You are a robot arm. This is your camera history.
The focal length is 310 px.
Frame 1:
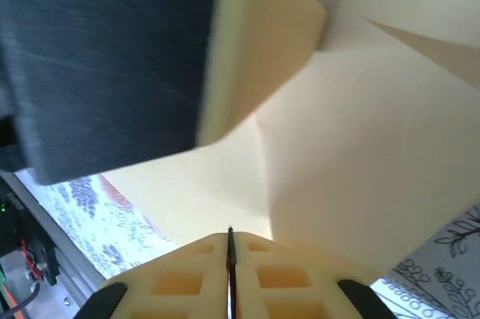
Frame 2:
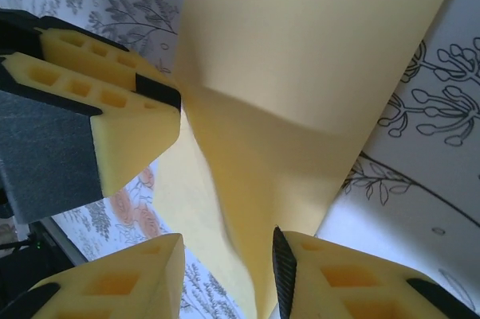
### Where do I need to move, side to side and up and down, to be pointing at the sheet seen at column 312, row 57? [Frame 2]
3 centimeters right, 5 centimeters up.

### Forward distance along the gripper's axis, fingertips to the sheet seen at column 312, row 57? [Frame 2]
3 centimeters.

